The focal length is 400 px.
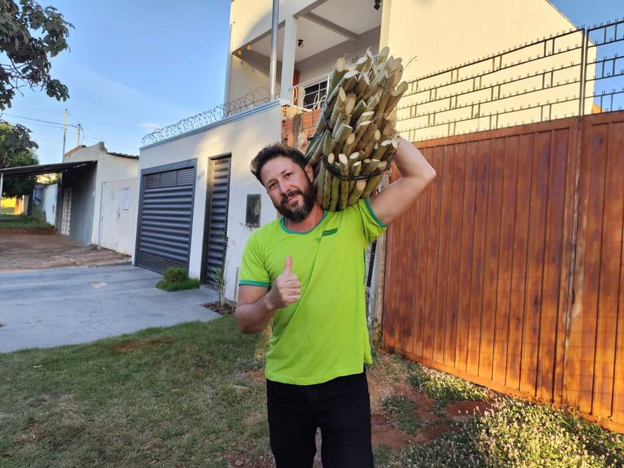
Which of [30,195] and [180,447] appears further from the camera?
[30,195]

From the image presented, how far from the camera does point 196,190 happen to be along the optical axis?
846 cm

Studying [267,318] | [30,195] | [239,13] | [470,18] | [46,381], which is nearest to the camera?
[267,318]

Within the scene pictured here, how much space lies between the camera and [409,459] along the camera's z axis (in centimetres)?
263

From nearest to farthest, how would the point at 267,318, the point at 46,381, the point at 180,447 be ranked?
the point at 267,318 → the point at 180,447 → the point at 46,381

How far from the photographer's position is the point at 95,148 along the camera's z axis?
54.1 feet

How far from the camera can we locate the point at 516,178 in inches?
140

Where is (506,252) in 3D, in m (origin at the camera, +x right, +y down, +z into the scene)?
(1.76, 0.17, 3.60)

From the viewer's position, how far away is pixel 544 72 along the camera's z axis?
332cm

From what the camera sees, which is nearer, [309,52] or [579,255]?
[579,255]

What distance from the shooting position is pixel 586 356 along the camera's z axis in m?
3.10

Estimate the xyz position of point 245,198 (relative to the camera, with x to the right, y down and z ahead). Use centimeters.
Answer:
(-116, -62, 690)

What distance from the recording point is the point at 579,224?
3168 millimetres

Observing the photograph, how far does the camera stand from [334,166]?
5.55 ft

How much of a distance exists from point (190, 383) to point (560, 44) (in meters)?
8.98

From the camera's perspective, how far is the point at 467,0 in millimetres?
6727

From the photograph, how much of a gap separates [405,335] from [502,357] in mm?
1045

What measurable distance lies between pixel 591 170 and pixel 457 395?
2.19 metres

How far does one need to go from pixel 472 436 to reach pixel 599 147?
7.88ft

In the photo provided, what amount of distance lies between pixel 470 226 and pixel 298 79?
9.46m

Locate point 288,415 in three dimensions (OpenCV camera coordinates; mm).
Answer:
(-103, 796, 1737)

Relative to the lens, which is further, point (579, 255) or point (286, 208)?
point (579, 255)

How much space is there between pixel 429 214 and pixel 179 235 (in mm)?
6448
